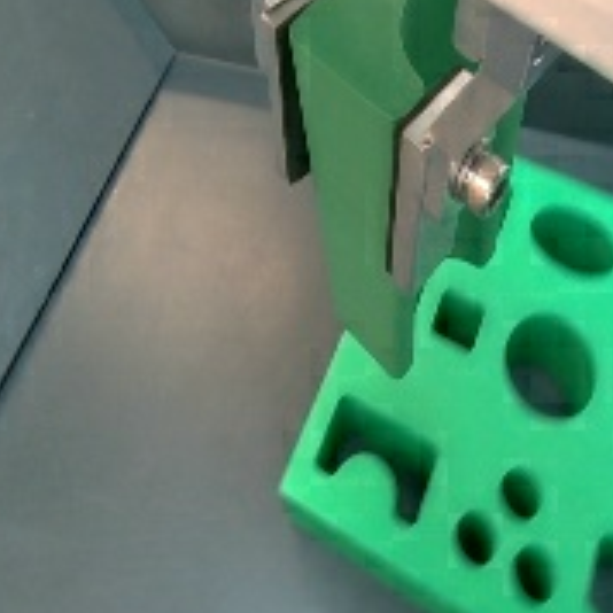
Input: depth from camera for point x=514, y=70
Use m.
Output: roughly 0.100 m
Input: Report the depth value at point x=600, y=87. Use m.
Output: roughly 0.401 m
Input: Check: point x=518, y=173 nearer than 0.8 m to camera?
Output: yes
